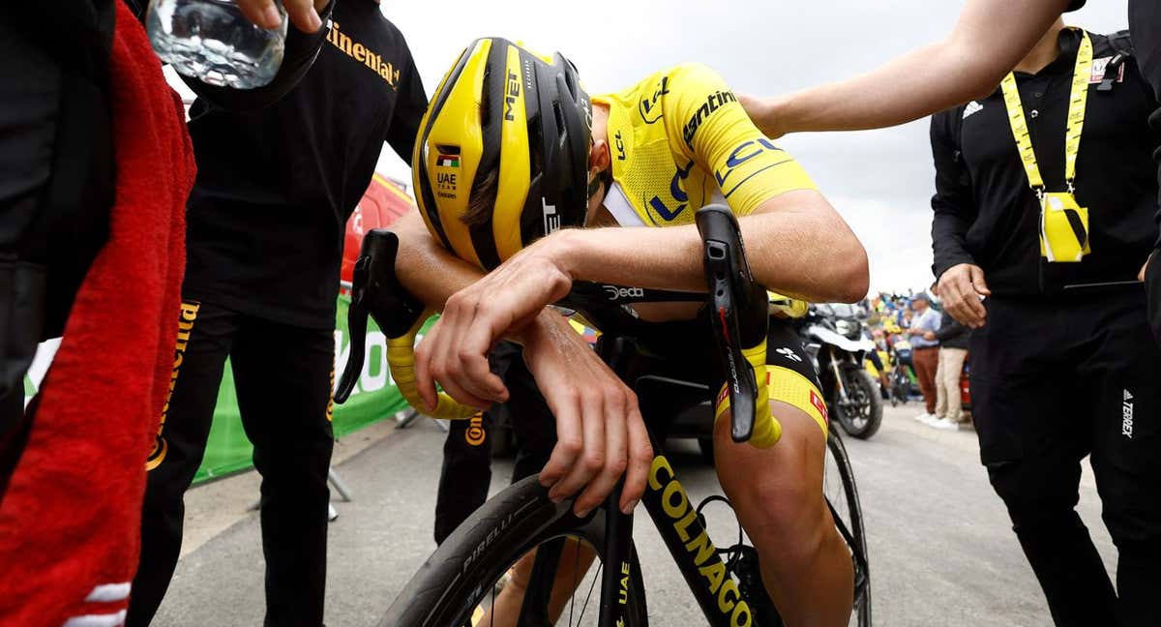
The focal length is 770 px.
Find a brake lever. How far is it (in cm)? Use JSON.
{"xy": [730, 310], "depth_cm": 67.2}
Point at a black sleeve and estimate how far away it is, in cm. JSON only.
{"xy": [950, 195], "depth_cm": 151.3}
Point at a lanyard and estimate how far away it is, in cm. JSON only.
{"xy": [1073, 118], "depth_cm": 127.0}
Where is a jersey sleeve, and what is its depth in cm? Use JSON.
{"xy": [728, 140], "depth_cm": 88.1}
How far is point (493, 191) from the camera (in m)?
0.89
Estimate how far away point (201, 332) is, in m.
1.04
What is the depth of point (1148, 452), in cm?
110.9
